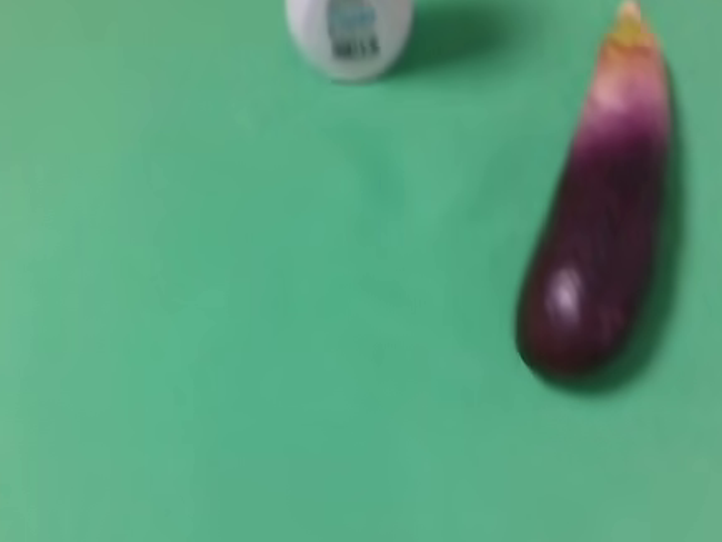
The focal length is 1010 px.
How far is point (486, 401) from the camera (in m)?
0.361
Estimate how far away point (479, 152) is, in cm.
39.9
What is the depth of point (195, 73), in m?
0.422
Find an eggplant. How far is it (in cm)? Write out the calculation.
Position in the image: (598, 223)
Edge pixels: (559, 178), (660, 211)
Apparent size = sqrt((660 - 559)**2 + (211 - 178)**2) = 106 px
Real size ~ 3.6 cm
Depth = focal length * real size / apparent size = 1010 * 3.6 / 106 = 34.3 cm
